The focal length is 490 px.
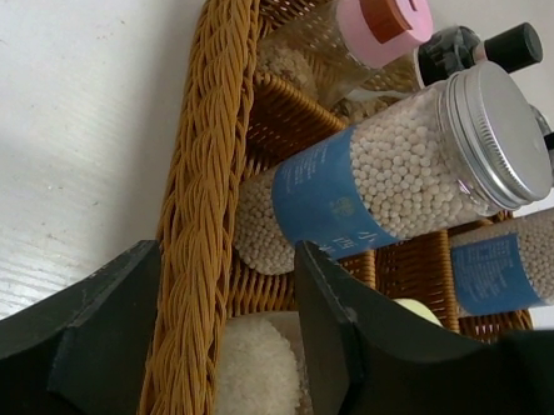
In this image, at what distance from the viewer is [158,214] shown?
25.4cm

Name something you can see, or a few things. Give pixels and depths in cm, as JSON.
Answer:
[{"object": "silver-capped bottle", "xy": [400, 171], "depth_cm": 19.6}]

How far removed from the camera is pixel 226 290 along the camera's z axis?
19.5cm

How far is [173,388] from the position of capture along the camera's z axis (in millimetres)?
178

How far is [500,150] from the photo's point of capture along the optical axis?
173mm

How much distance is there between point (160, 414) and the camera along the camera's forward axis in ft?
0.60

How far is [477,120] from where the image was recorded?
0.17 meters

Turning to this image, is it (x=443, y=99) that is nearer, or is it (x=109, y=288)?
(x=109, y=288)

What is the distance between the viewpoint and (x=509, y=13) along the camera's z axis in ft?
1.91

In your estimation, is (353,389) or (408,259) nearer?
(353,389)

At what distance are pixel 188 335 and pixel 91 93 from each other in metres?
0.14

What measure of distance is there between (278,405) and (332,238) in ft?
0.27

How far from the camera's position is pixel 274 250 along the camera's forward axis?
0.26 m

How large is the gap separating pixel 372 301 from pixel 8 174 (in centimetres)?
17.8

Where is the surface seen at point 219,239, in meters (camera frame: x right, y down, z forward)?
(-0.023, 0.013, 0.196)

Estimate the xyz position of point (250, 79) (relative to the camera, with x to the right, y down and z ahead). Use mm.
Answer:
(-13, -65, 245)

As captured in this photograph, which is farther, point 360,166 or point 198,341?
point 360,166

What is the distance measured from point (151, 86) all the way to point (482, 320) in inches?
11.95
